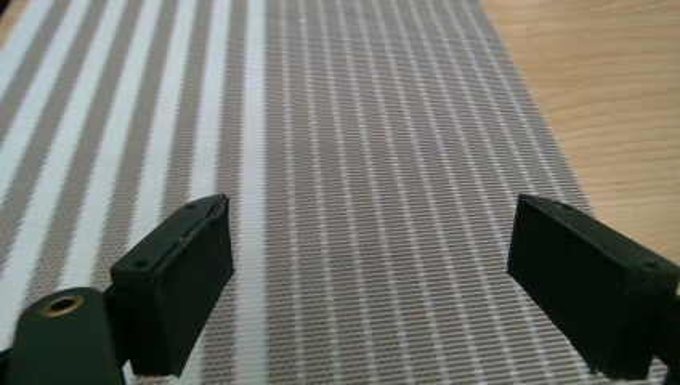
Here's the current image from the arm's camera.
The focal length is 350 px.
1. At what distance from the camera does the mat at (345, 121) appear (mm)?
182
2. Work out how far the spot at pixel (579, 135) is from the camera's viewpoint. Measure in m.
0.187
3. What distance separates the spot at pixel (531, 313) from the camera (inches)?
5.4
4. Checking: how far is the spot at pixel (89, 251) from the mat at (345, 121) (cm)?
12.8
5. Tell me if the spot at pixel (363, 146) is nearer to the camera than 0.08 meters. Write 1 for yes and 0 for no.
0
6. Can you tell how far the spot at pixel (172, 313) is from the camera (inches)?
2.6
